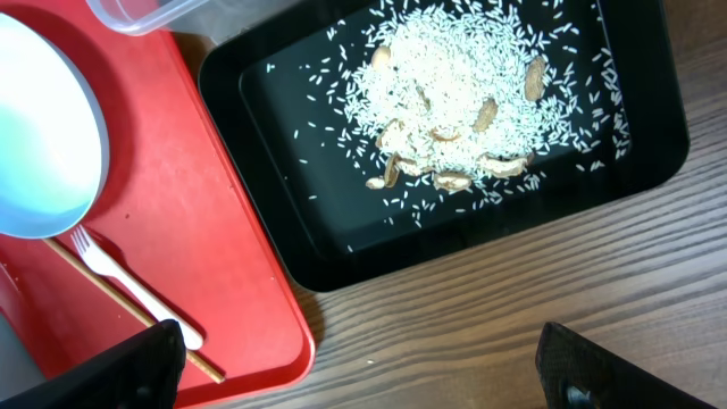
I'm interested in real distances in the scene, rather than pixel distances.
Q1. how far pixel <660, 67> from pixel <362, 177>
A1. My estimate is 7.7 in.

Q2. Report the depth value at pixel <225, 251>.
A2. The depth is 12.7 in.

Q3. How far away from the viewer does pixel <362, 177> sit?
A3. Depth: 11.3 in.

Q4. Pixel <368, 232> is less than 5 in from camera, true? Write 1 for yes and 0 for no.
A4. 0

Q5. Does the camera see pixel <308, 358> from a shorter distance than pixel <660, 67>? Write 1 for yes and 0 for no.
A5. 0

Q6. Pixel <588, 25>: more than 5.3 in from the lens or not? Write 1 for yes and 0 for no.
A6. 1

Q7. Pixel <631, 106> to pixel <308, 358>, how far?
A7. 12.6 in

